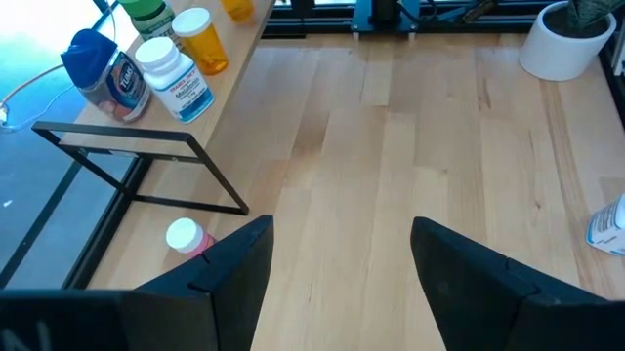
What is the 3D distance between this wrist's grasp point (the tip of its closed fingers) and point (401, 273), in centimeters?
30.7

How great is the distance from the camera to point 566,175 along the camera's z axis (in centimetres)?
41.8

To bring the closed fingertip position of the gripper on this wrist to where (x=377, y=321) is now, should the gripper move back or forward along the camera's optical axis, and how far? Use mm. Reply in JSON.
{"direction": "forward", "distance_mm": 252}

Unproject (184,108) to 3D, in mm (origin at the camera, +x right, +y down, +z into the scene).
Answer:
(-142, -75, 342)

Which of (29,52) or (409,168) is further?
(29,52)

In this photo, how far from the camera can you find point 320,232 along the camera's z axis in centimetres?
42.6

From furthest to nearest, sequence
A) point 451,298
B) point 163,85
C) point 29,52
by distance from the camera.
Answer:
point 29,52 → point 163,85 → point 451,298

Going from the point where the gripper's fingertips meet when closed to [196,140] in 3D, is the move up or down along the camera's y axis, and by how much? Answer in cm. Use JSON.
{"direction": "up", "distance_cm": 5.6}

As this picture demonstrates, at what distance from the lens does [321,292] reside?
38.7 centimetres

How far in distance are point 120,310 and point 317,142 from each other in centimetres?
47.1

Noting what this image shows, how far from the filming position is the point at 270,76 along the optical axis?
1.949ft

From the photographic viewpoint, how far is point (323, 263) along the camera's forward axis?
40.4 cm

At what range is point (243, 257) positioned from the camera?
0.076m

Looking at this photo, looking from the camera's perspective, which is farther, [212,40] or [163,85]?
[212,40]

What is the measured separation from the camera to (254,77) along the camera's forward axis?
1.965ft

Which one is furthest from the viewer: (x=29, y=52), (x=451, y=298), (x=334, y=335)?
(x=29, y=52)

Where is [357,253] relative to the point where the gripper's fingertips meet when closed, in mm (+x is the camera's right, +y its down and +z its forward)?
(44, 77, 295)

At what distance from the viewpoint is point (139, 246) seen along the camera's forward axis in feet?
1.485

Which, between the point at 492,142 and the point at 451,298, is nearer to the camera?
the point at 451,298

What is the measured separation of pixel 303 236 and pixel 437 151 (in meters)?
0.232

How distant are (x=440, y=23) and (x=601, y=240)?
16.51 inches

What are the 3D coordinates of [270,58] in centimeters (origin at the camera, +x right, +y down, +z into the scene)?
(-8.9, -23.4, 62.0)

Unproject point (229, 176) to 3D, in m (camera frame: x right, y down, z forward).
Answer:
(-0.134, -0.002, 0.492)

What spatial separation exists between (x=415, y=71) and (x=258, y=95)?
28.2cm

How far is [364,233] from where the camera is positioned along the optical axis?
1.367 ft

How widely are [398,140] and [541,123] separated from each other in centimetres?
20.9

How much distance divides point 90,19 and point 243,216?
9.256ft
